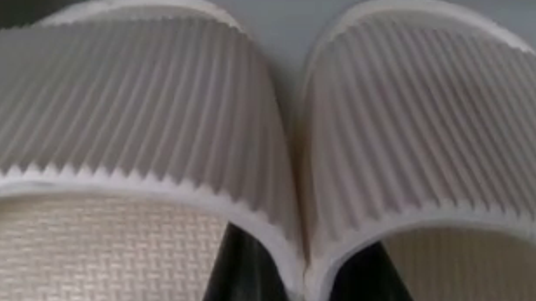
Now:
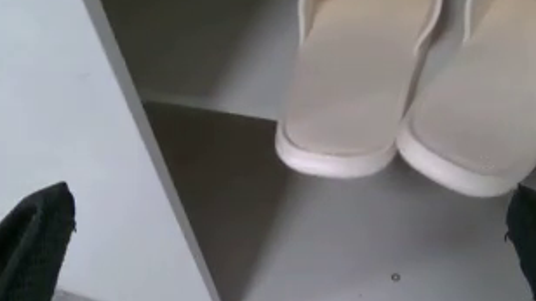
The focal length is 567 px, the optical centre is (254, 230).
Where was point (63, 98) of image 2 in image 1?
out of view
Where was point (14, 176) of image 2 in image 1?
out of view
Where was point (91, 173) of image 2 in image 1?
out of view
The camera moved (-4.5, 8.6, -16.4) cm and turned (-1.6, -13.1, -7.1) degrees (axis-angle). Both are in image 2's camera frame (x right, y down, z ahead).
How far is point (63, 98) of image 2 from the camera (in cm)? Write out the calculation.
Same point in image 1: out of view, so can't triangulate
Depth ≈ 30.3 cm
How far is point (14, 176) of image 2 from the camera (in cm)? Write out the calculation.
Same point in image 1: out of view, so can't triangulate
Depth ≈ 38.9 cm
